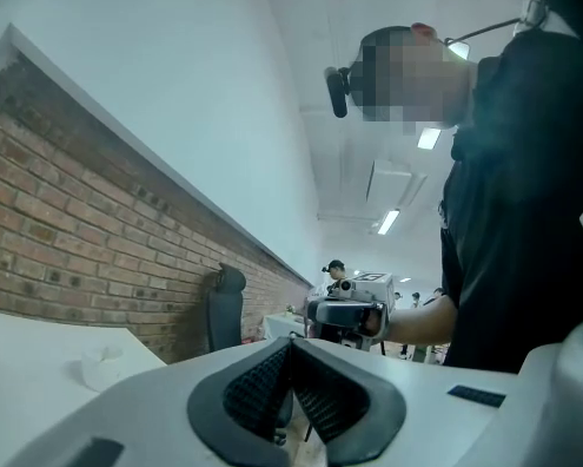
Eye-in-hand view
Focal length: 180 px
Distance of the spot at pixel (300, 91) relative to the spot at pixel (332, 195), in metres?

Straight line: 1.888 m.

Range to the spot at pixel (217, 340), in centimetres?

Around 77.9 cm.

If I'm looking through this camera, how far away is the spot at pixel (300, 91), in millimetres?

The depth is 1676 mm.

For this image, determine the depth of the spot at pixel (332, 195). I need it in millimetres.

Estimated at 3242 mm.

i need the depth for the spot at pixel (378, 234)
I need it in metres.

The spot at pixel (378, 234) sits about 4.087 m away.

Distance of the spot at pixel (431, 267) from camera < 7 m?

yes

